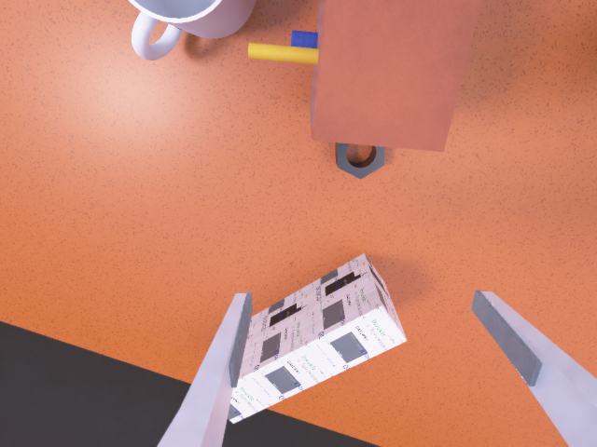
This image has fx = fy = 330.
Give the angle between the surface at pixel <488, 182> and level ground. 0°
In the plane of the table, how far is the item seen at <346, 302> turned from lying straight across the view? 35°
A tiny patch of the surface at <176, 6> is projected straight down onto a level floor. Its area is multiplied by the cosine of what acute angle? 1°
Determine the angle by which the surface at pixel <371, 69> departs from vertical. 90°
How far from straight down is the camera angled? 23°
